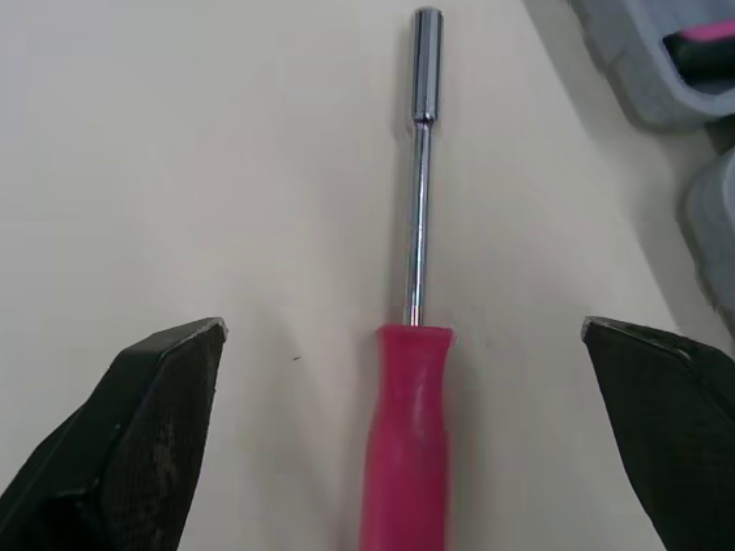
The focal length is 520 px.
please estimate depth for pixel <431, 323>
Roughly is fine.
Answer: From the lens, pixel <431, 323> is about 0.14 m away.
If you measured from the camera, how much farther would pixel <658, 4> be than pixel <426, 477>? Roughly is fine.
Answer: Relative to pixel <426, 477>, pixel <658, 4> is further back by 0.03 m.
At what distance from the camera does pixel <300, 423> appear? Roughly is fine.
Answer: The estimated depth of pixel <300, 423> from the camera is 0.13 m.
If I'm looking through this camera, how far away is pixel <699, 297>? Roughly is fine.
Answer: The depth of pixel <699, 297> is 0.14 m.
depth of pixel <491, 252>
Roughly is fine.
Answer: The distance from the camera to pixel <491, 252> is 0.14 m.
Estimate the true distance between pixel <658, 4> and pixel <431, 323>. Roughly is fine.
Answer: Measured point to point, pixel <658, 4> and pixel <431, 323> are 0.11 m apart.
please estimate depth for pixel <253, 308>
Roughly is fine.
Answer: From the viewpoint of this photo, pixel <253, 308> is 0.13 m away.
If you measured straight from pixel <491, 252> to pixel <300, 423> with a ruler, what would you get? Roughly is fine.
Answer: The Euclidean distance from pixel <491, 252> to pixel <300, 423> measures 0.07 m.
